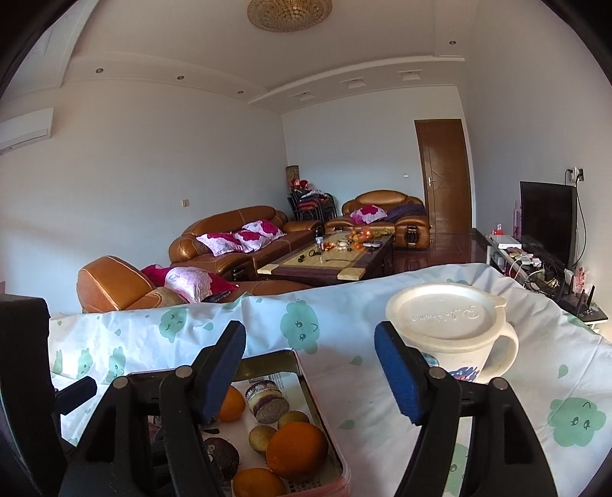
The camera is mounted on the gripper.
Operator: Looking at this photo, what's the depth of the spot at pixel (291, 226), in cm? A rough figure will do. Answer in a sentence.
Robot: Looking through the camera, the spot at pixel (291, 226) is about 362 centimeters away.
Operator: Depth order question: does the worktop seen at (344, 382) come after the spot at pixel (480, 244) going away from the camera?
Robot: no
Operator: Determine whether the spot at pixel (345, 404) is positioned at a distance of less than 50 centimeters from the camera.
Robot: yes
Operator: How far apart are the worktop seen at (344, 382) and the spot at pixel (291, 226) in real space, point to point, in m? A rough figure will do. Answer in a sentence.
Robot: The segment joining the worktop seen at (344, 382) and the spot at pixel (291, 226) has a length of 3.48 meters.
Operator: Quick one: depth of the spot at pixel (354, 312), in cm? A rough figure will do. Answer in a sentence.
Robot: The estimated depth of the spot at pixel (354, 312) from the camera is 27 centimeters.
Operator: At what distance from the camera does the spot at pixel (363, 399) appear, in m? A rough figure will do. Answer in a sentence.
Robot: Measured from the camera, the spot at pixel (363, 399) is 0.19 meters away.
